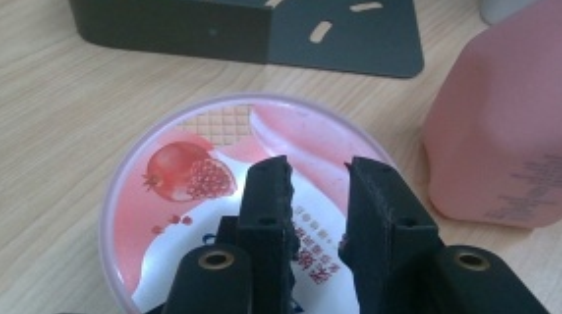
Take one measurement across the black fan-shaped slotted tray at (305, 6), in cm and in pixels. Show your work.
Physical size ≈ 22.1 cm
Edge pixels: (73, 10), (413, 10)
Size in the image = 413 − 73 = 340 px
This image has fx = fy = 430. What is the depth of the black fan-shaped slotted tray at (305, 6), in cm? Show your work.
Depth = focal length × physical size ÷ size in the image = 430 × 22.1 ÷ 340 = 27.9 cm
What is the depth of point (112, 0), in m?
0.230
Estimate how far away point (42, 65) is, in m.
0.246
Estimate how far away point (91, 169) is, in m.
0.213
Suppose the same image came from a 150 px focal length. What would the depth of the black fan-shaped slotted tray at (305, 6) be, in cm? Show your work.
Depth = focal length × physical size ÷ size in the image = 150 × 22.1 ÷ 340 = 9.8 cm
